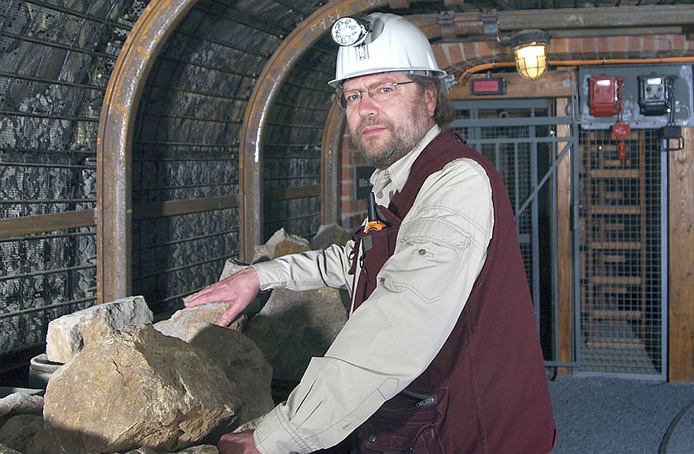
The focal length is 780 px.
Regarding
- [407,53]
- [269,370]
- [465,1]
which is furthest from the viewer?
[465,1]

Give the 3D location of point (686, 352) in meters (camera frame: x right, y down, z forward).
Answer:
(2.75, 1.01, 6.30)

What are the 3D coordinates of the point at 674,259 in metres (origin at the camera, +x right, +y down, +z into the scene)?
(2.63, 0.26, 6.24)

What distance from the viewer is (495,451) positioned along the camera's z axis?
1706 mm

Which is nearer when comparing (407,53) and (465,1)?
(407,53)

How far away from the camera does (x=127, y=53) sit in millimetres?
2975

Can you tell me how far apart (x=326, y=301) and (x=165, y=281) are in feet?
3.37

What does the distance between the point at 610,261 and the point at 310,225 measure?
2.90 metres

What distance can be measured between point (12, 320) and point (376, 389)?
5.98 ft

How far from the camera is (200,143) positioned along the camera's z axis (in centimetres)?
402

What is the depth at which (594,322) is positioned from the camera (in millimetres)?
6914

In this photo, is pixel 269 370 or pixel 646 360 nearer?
pixel 269 370

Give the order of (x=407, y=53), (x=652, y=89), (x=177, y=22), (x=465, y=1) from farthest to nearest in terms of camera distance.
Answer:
(x=652, y=89) → (x=465, y=1) → (x=177, y=22) → (x=407, y=53)

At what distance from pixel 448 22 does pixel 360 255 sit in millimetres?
3114

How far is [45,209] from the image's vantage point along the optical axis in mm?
2877

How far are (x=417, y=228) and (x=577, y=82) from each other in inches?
210

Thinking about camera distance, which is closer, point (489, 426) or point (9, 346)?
point (489, 426)

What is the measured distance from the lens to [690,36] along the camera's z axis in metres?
5.76

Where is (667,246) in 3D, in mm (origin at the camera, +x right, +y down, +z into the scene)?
(2592, 161, 6273)

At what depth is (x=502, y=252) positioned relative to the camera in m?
1.69

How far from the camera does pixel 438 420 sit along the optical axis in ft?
5.53

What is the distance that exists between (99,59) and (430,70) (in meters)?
1.58

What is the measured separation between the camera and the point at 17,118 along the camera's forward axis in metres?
2.69
